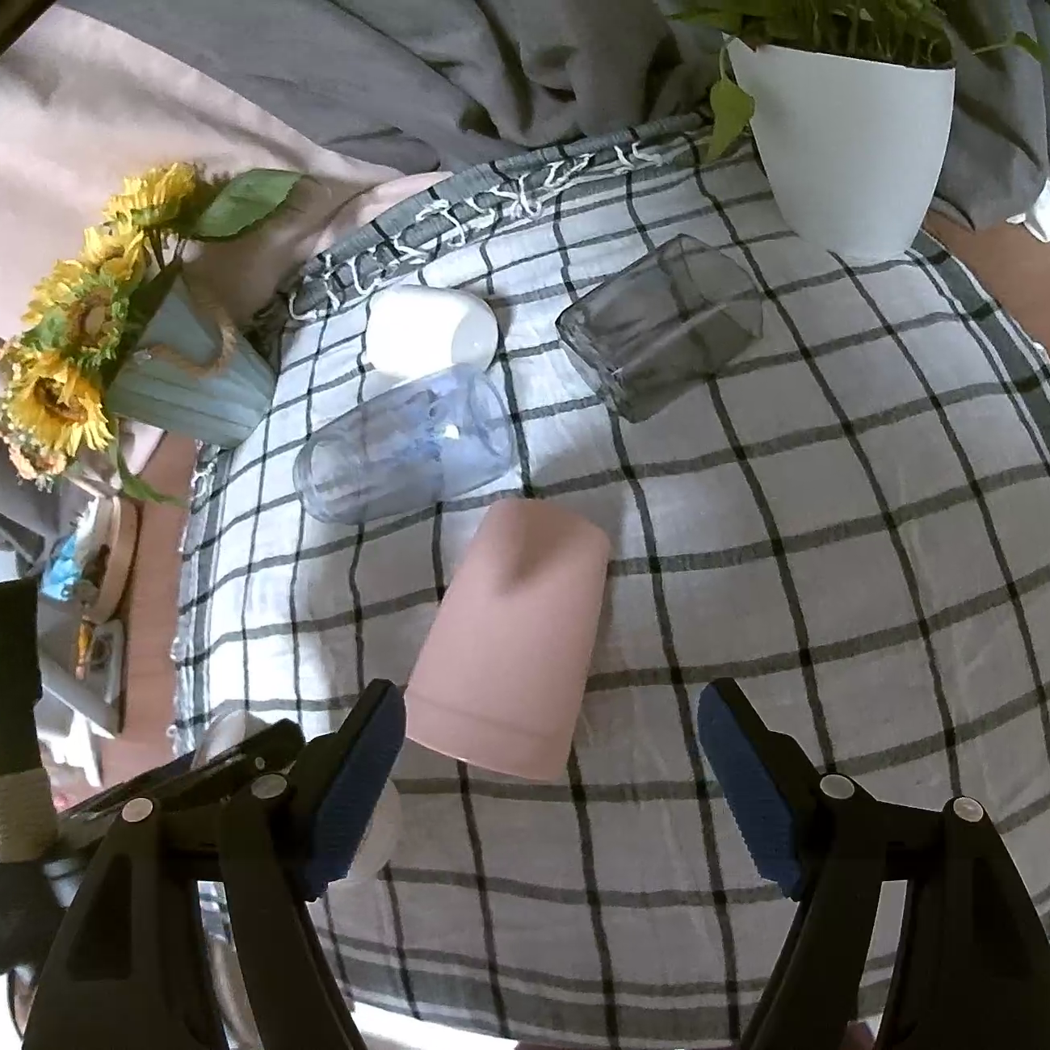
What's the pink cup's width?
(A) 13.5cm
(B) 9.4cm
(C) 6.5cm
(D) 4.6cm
C

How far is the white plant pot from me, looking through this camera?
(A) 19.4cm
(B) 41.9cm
A

